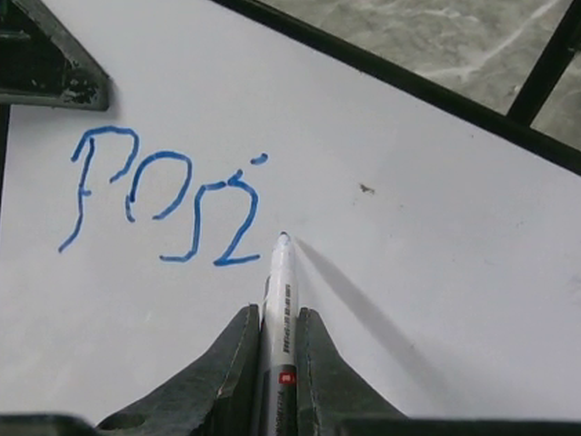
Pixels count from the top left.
From this vantage point, how far off is point column 311, row 341 in cm?
12
How far from the camera would you say point column 515, row 77 is in cm?
40
How far is point column 428, row 64 away from point column 515, row 77 in cm?
6
Which of point column 308, row 127 or point column 428, row 64 is the shorter distance from the camera?
point column 308, row 127
What's the depth to point column 476, row 122 in cm?
17
